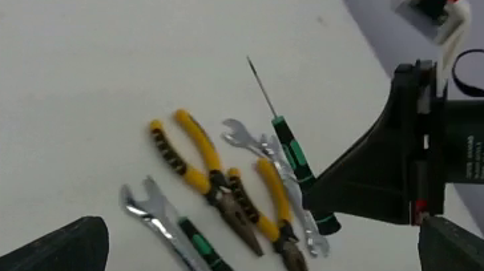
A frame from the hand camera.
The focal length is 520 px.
A person facing the same way as the camera: which side of the wrench seen at (149, 210) is the green-black screwdriver seen at (326, 222) on for them, left or right? -> right
If only the left half of the picture were kept, would the green-black screwdriver seen at (326, 222) be cropped out? -> yes
